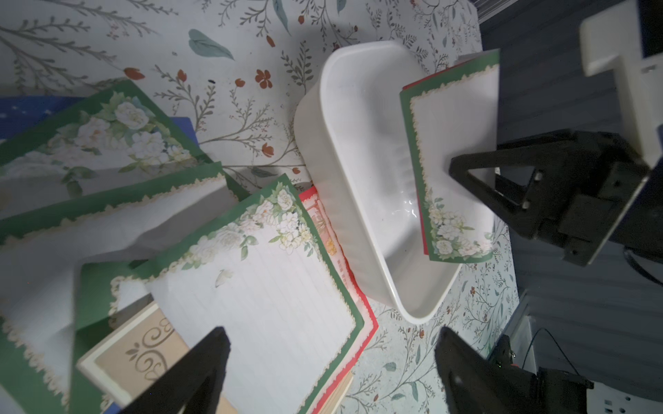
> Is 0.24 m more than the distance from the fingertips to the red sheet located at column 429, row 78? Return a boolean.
true
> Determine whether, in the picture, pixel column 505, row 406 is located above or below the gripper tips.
below
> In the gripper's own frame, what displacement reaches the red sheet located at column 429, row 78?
right by 0.080 m, up by 0.090 m and forward by 0.152 m
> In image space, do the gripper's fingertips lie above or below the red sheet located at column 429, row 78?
below
